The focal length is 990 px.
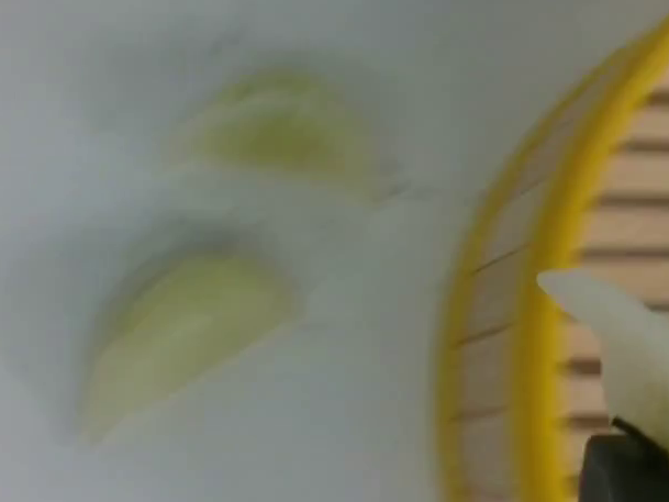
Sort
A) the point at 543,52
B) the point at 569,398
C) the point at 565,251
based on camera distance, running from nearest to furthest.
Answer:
the point at 565,251
the point at 569,398
the point at 543,52

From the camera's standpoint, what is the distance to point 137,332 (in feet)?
0.847

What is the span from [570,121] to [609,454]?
0.156 m

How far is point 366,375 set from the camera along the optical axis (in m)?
0.272

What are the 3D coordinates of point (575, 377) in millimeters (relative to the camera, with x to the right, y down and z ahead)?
(62, 33, 254)

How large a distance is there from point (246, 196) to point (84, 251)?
4.5 cm

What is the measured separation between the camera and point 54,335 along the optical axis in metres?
0.254

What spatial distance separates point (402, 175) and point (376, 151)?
1.0 cm

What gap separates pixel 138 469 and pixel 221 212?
0.231 feet

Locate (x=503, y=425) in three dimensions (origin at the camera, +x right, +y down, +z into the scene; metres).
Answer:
(0.038, 0.040, 0.223)

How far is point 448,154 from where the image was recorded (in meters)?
0.286

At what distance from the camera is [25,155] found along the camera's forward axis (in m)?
0.259

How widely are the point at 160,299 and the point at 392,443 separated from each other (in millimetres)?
74

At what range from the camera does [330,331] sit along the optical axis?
10.67 inches

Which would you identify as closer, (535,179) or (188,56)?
(535,179)

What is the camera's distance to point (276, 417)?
26.4cm

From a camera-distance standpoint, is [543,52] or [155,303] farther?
[543,52]

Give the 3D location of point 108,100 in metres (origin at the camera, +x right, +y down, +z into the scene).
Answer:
(-0.060, -0.040, 0.265)

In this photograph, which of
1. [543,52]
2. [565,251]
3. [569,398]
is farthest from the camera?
[543,52]

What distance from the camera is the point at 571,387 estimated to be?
0.253 metres

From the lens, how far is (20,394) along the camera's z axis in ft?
0.822

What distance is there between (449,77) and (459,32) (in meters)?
0.014
